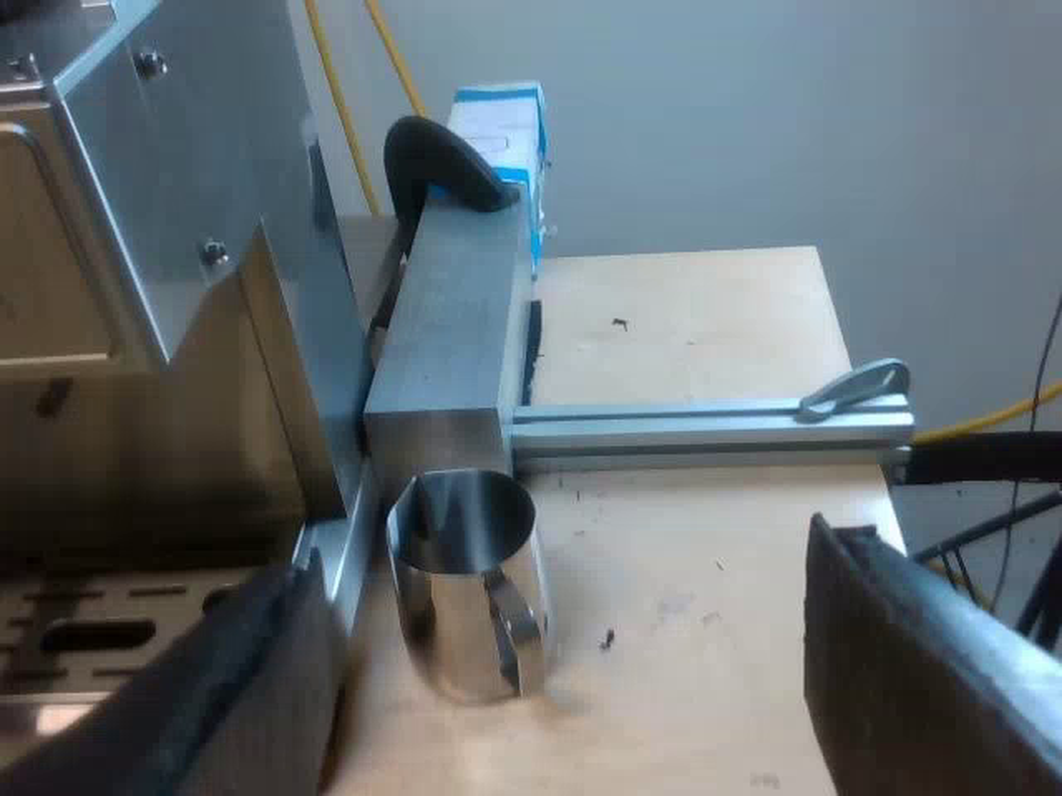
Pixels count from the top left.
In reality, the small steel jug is 7 centimetres wide.
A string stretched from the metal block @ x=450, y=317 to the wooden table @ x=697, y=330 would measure 20 centimetres.
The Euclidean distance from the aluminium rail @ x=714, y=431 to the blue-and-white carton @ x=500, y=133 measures 39 centimetres.
